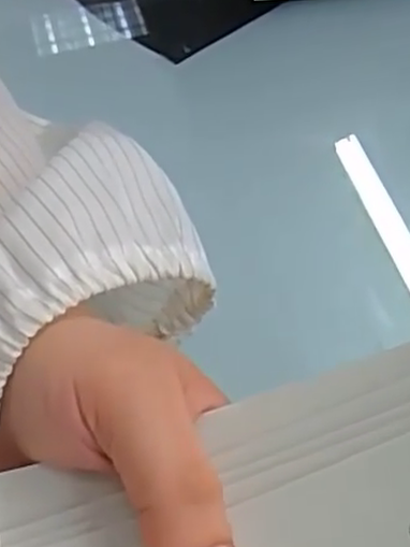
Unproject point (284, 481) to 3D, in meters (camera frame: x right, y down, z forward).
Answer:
(0.019, 0.049, 0.182)

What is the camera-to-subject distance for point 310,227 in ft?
1.605

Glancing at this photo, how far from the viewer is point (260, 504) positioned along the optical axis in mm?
181

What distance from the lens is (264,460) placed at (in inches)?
7.30

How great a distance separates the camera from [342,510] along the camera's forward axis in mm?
175

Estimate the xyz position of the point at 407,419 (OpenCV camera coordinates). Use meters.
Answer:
(0.048, 0.034, 0.178)

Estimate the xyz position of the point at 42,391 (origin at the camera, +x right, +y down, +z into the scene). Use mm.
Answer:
(-40, 29, 187)

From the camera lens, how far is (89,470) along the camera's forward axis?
0.194m

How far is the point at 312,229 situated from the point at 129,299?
0.290 metres

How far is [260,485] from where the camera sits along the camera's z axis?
183 mm

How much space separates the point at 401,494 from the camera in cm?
17.1

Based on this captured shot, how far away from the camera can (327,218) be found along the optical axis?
487 millimetres

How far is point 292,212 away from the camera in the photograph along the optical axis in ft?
1.610
